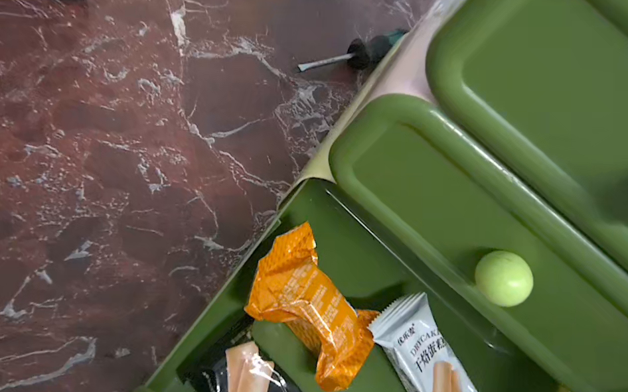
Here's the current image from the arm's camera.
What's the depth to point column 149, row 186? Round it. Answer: 0.28 m
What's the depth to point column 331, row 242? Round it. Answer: 0.32 m
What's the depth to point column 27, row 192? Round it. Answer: 0.24 m
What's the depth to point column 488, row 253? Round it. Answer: 0.24 m
